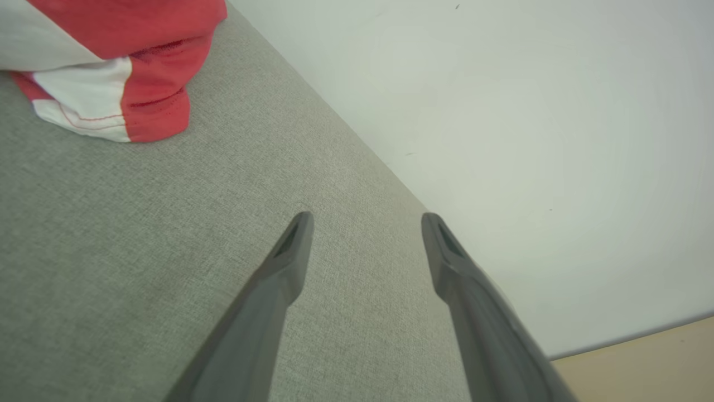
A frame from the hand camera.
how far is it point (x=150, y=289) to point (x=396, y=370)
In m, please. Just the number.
0.197
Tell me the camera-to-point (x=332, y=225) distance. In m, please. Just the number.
0.256
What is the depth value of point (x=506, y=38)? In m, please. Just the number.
0.507
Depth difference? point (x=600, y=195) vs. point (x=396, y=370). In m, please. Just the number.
0.475
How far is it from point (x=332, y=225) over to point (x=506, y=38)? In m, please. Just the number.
0.528
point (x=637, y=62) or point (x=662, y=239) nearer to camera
point (x=637, y=62)
